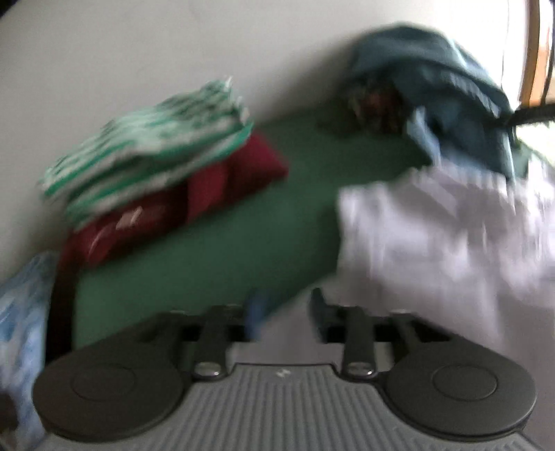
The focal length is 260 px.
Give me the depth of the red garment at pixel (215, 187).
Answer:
Around 27.3 cm
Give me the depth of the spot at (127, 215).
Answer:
Around 25.1 cm
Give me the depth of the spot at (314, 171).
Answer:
Around 34.2 cm
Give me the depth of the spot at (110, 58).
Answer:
Around 24.8 cm
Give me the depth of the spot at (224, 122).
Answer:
Around 24.8 cm
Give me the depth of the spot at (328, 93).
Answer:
Around 45.4 cm
